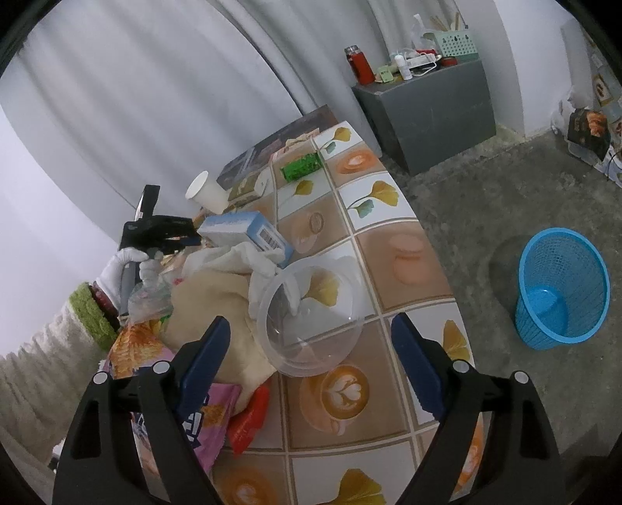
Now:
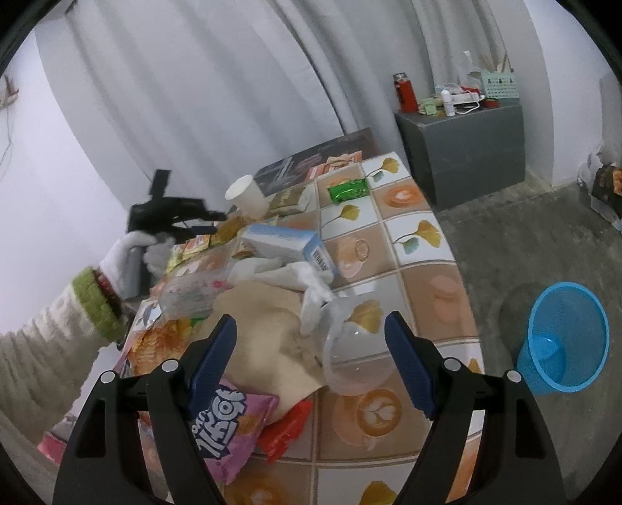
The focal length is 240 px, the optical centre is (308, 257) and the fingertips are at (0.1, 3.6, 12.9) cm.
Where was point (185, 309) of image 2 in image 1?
[154, 309]
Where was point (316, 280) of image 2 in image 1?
[260, 259]
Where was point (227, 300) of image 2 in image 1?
[181, 293]
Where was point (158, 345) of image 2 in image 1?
[130, 343]
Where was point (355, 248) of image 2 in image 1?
[310, 222]
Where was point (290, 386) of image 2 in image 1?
[248, 372]
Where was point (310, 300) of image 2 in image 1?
[256, 280]
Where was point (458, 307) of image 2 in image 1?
[424, 266]
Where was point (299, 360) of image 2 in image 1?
[251, 344]
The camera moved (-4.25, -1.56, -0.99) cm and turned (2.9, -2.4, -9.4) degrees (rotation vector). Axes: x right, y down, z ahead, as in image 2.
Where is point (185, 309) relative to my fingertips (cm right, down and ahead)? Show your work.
In image 1: (154, 309)
Lens distortion: too large to triangulate
Estimated depth ≈ 23.8 cm
Right of the camera ≈ -13.7 cm
Down from the camera ≈ 5.9 cm
Offset = (right, down, depth) − fingertips = (-13.7, 5.9, 23.8) − (0.1, 3.6, 12.9) = (-13.8, 2.3, 10.9) cm
Between the fingers? no
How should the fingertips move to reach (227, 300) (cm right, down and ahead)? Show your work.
In image 1: (181, 293)
Lens distortion: too large to triangulate
Estimated depth ≈ 22.4 cm
Right of the camera ≈ -8.0 cm
Down from the camera ≈ 4.2 cm
Offset = (right, down, depth) − fingertips = (-8.0, 4.2, 22.4) − (0.1, 3.6, 12.9) = (-8.1, 0.6, 9.5) cm
Between the fingers? no
